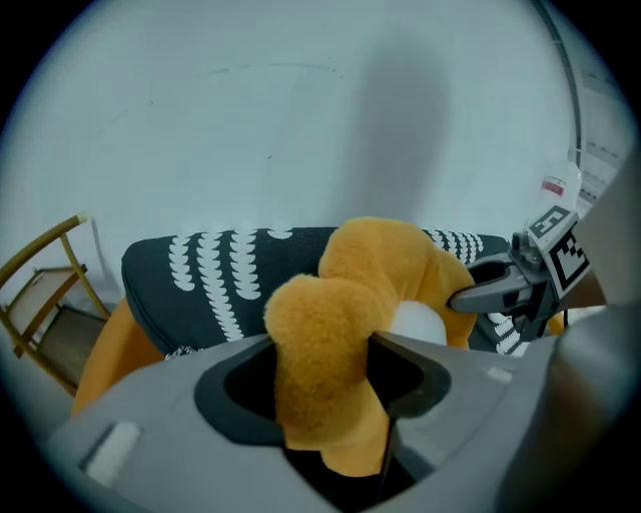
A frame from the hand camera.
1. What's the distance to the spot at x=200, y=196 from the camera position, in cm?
approx. 22 cm
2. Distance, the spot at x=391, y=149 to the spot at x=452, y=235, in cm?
approx. 31 cm
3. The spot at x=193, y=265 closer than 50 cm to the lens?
yes
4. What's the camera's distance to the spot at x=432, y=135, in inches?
approx. 9 in
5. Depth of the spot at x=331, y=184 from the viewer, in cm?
approx. 27 cm
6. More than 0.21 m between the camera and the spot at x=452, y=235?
yes
